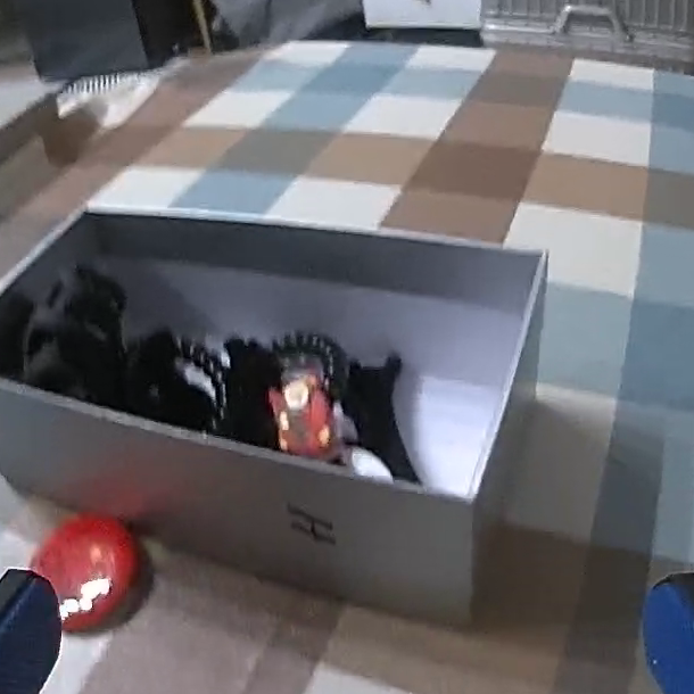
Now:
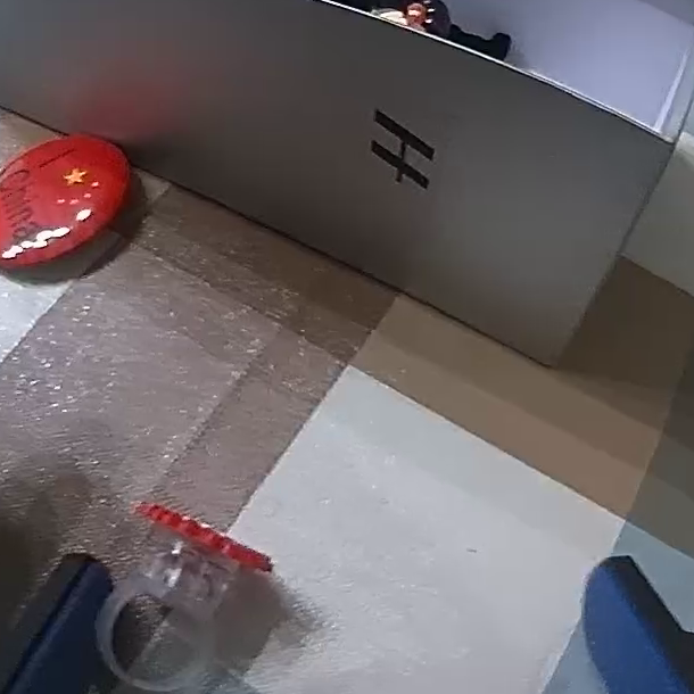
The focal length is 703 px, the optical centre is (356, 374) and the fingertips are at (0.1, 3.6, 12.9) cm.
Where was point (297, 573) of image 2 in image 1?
out of view
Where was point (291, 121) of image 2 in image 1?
[237, 512]
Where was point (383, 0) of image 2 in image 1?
[295, 353]
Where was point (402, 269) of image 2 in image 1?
[342, 588]
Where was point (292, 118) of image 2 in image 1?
[237, 510]
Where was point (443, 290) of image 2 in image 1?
[374, 597]
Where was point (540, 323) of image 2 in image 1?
[447, 607]
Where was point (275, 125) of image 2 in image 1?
[228, 514]
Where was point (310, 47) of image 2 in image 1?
[233, 472]
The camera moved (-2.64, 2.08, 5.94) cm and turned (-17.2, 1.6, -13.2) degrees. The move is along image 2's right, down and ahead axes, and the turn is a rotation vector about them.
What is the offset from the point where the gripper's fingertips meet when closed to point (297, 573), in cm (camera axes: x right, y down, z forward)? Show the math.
Match in image 1: out of view, so can't triangulate
Depth ≈ 12.3 cm
Right of the camera = (x − centre x) × depth / focal length = (297 − 356) × 12.3 / 703 = -1.0 cm
Down from the camera = (y − centre y) × depth / focal length = (573 − 374) × 12.3 / 703 = 3.5 cm
Offset = (right, down, depth) − fingertips = (-1.0, 3.5, 12.3) − (0.1, 3.6, 12.9) = (-1.1, -0.1, -0.6) cm
Between the fingers? yes
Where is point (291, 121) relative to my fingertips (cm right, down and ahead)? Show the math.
Match in image 1: (237, 512)
Lens distortion: too large to triangulate
Depth ≈ 12.8 cm
Right of the camera ≈ -1.2 cm
Down from the camera ≈ -4.8 cm
Offset = (right, down, depth) − fingertips = (-1.2, -4.8, 12.8) − (0.1, 3.6, 12.9) = (-1.3, -8.4, -0.1) cm
Between the fingers? no
